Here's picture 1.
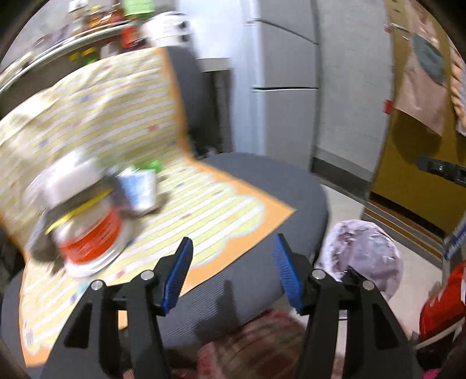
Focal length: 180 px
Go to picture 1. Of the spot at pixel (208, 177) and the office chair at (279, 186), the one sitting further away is the spot at pixel (208, 177).
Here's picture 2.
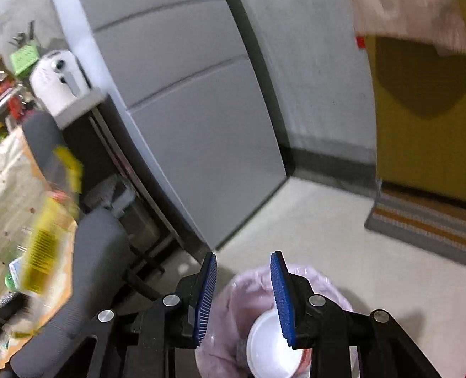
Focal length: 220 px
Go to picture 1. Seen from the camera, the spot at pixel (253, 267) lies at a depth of 8.0 inches.
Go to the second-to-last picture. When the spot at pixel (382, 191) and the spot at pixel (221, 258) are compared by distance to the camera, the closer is the spot at pixel (221, 258).
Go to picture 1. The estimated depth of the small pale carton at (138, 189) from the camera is 11.5 inches.
